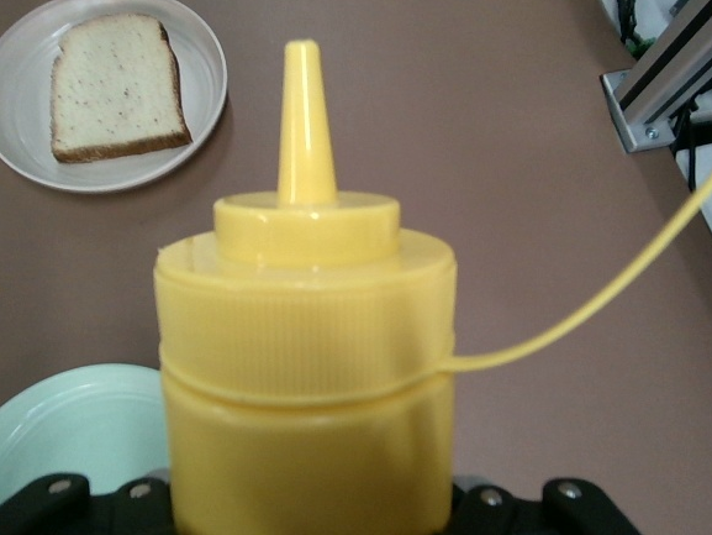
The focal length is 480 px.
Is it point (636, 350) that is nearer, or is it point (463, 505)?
point (463, 505)

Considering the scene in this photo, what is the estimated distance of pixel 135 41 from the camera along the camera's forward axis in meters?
0.410

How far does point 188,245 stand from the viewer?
9.6 cm

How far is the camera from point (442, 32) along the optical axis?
0.452 meters

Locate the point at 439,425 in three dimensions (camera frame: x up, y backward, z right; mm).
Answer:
(-35, -107, 19)

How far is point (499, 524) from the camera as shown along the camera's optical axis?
0.098m

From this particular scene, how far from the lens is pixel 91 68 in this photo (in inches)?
15.76

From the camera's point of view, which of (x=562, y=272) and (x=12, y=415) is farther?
(x=562, y=272)

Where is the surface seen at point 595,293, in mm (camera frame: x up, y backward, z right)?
(-21, -378, 191)

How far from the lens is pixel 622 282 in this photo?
37.8 centimetres

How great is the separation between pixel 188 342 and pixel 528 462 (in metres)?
0.324

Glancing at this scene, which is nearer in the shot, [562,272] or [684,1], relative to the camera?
[562,272]

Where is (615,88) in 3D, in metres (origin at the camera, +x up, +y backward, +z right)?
(0.163, -0.431, 0.236)

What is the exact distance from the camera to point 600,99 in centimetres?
43.7

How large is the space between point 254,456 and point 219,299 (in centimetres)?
2.7

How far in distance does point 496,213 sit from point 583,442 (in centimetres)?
18.7

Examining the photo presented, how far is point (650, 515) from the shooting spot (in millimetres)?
330

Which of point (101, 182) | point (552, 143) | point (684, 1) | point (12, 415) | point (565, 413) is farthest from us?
point (684, 1)

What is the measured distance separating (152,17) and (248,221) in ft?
1.408

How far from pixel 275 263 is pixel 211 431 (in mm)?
30

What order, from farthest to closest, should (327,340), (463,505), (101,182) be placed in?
(101,182) > (463,505) > (327,340)

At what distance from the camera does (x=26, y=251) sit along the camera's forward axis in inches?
14.46

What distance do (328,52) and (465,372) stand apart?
307 mm
